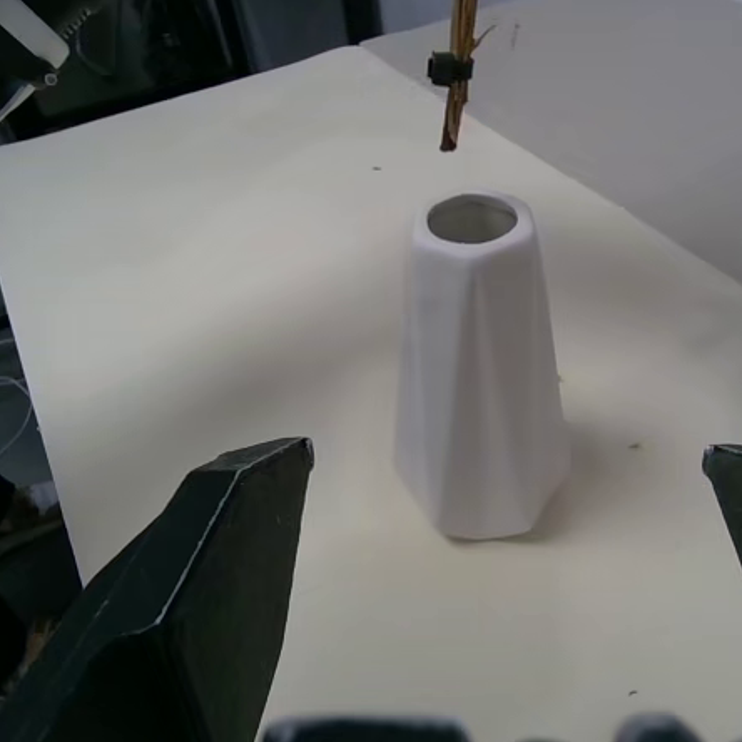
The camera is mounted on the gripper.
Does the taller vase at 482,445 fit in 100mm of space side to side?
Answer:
yes
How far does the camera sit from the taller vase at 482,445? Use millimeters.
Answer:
256mm
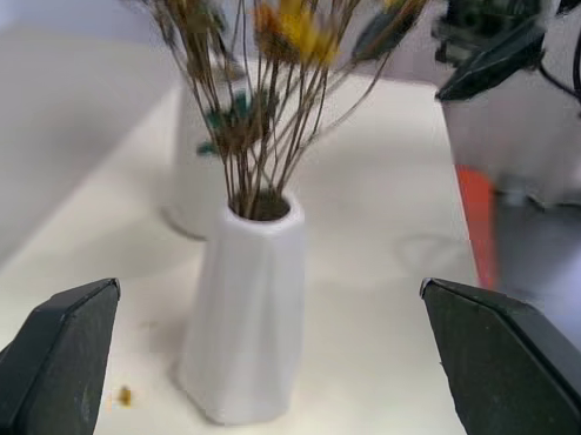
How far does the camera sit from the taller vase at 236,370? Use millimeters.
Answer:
249mm
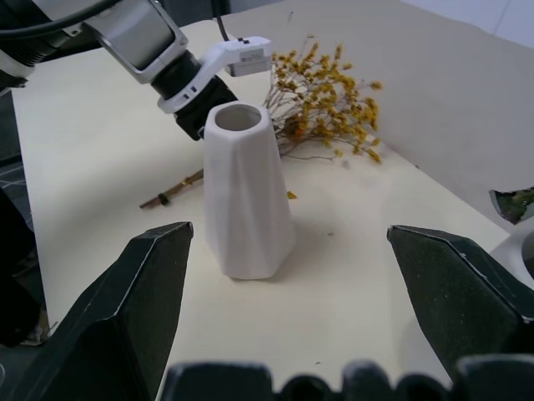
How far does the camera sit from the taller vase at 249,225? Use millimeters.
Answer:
242mm
